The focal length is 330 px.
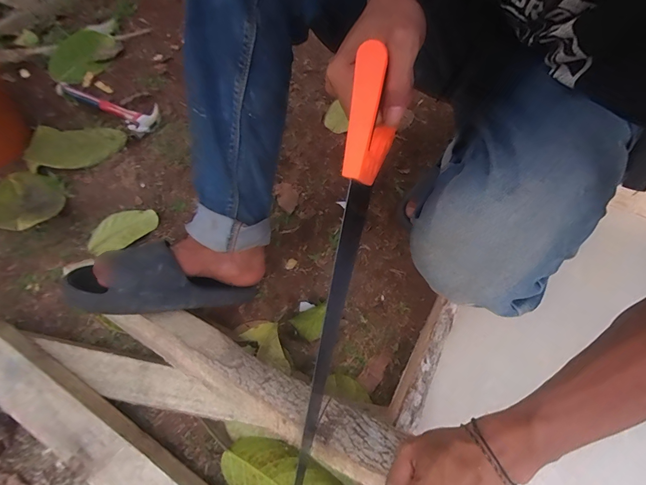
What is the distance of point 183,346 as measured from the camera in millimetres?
410

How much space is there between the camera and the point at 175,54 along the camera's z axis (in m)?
0.884

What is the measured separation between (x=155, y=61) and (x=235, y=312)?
72.7cm

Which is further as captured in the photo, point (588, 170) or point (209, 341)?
point (209, 341)

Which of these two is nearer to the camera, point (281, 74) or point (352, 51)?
point (352, 51)

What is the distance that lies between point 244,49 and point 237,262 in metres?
0.273

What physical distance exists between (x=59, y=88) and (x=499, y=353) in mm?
1066

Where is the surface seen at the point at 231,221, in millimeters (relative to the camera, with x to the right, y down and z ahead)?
(-124, -29, 450)

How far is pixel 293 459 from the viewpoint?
1.384 ft

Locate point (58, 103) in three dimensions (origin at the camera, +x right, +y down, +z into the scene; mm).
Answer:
(-615, -323, 771)

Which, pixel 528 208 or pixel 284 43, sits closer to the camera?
pixel 528 208

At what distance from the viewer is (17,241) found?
0.588m

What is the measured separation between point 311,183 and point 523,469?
53.9 centimetres

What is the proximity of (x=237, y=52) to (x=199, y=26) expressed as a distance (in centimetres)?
4.3

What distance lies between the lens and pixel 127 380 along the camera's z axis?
45.2 centimetres

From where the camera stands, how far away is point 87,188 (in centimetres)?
64.5

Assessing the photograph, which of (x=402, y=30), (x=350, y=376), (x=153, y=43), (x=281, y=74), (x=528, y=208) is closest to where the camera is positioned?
(x=528, y=208)

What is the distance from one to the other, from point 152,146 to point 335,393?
61.7 cm

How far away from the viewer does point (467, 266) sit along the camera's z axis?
237mm

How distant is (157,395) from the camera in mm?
445

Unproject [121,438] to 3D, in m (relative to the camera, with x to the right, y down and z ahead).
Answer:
(-0.238, 0.232, 0.393)

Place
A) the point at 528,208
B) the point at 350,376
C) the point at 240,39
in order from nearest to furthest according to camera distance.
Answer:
the point at 528,208
the point at 240,39
the point at 350,376

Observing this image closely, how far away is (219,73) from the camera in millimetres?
371
